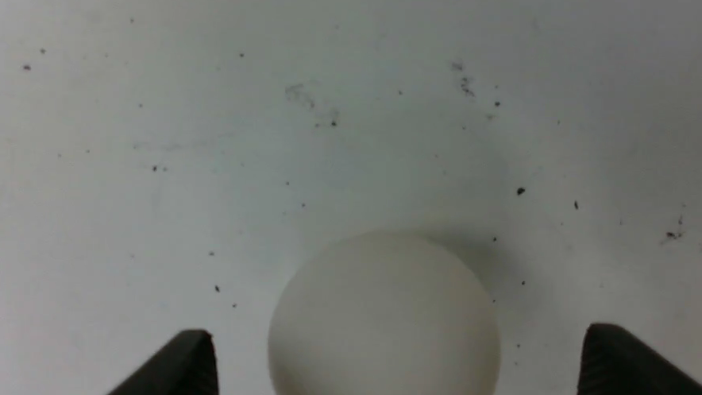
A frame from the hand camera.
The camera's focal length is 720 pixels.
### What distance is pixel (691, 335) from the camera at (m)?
0.152 m from the camera.

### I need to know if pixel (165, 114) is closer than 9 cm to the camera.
nope

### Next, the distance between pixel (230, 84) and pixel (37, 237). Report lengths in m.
Estimated: 0.048 m.

